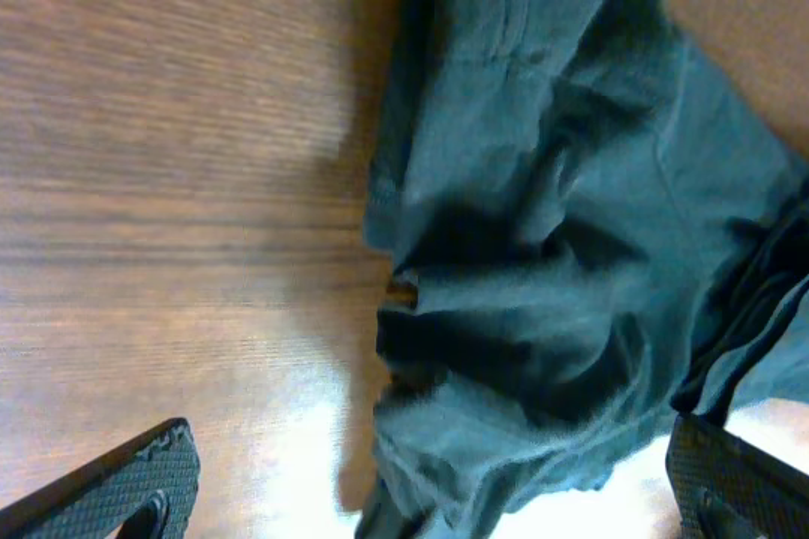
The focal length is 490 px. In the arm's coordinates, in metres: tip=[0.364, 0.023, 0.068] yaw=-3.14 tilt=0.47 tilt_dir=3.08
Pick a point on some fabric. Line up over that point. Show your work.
Fabric: pixel (655, 276)
Where the gripper would land: (322, 271)
Error right in the image ≈ 0.159 m
Error up in the image ≈ -0.036 m
Image right, in the arm's axes = (cos(yaw), sin(yaw)) = (cos(-3.14), sin(-3.14)) = (-1.000, -0.002)
Image up, in the arm's axes = (-sin(yaw), cos(yaw)) = (0.002, -1.000)
Move = error right × image right + error up × image up = 0.159 × (-1.000, -0.002) + (-0.036) × (0.002, -1.000) = (-0.159, 0.036) m
Target = tip + move = (0.364, 0.023) + (-0.159, 0.036) = (0.205, 0.059) m
Distance to move = √((-0.159)² + 0.036²) = 0.163 m
Lined up already (within 0.02 m)? 0.163 ≥ 0.02, so no
